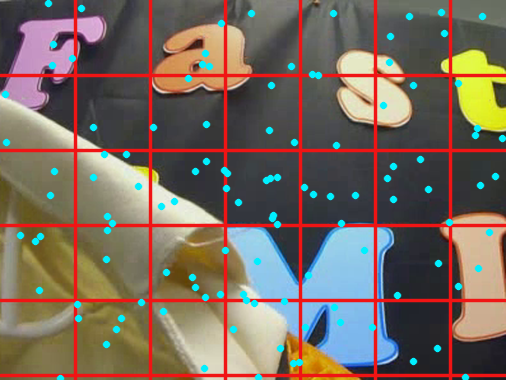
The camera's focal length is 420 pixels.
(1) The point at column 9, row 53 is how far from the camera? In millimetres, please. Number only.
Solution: 856
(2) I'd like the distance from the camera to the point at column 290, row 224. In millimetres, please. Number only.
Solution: 711
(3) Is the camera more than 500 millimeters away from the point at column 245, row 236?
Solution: yes
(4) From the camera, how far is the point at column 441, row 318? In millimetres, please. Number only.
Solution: 643
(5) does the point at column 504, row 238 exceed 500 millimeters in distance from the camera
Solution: yes
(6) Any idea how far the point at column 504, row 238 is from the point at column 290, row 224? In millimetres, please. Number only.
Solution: 437
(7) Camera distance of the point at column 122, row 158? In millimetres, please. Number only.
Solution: 760
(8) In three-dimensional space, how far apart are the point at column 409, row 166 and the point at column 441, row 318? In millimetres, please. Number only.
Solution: 338
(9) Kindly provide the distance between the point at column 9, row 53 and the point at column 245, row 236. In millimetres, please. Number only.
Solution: 792
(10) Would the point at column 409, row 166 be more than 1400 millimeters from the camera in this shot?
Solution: no
